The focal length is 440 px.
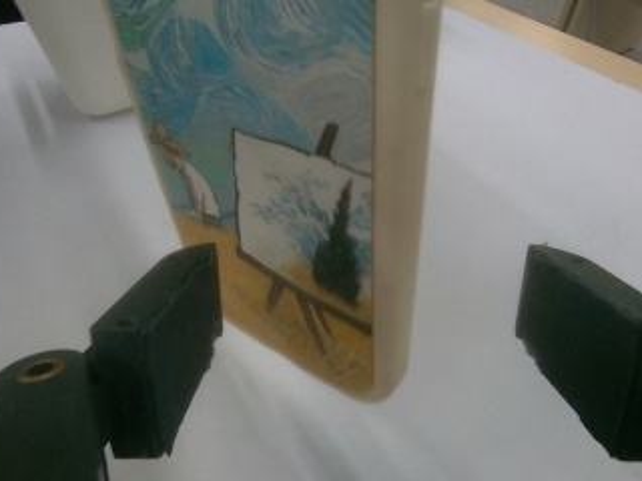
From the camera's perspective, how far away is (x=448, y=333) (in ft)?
0.64

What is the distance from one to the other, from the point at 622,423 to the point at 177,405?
74mm

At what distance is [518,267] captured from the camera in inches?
8.66

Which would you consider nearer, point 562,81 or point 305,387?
point 305,387

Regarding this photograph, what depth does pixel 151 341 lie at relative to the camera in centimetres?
6.7

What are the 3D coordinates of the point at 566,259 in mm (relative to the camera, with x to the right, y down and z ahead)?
(49, 4, 85)

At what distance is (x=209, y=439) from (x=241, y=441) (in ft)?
0.04

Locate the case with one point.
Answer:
(307, 151)

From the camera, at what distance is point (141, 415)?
6.9cm

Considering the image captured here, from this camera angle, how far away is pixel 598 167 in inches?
10.75

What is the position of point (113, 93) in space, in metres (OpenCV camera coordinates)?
(-0.144, -0.103, 0.306)

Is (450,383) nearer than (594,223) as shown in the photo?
Yes

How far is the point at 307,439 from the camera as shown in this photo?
0.546 feet

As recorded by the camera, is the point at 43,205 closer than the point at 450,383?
No

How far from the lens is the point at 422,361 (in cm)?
18.7

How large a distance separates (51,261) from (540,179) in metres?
0.28

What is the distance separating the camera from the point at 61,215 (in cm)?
25.2

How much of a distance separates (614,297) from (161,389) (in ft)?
0.25
